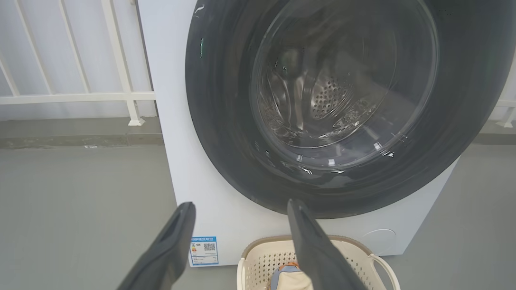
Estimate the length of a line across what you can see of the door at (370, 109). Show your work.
Physical size ≈ 45.7 cm
Edges: (189, 109), (492, 109)
Apparent size = 492 − 189 = 303 px
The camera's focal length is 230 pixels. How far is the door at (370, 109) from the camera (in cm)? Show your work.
Depth = focal length × physical size ÷ apparent size = 230 × 45.7 ÷ 303 = 34.7 cm
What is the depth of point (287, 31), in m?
0.346
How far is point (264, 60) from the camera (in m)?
0.357
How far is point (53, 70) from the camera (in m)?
0.893
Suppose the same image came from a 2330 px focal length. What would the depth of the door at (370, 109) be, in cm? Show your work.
Depth = focal length × physical size ÷ apparent size = 2330 × 45.7 ÷ 303 = 351.4 cm
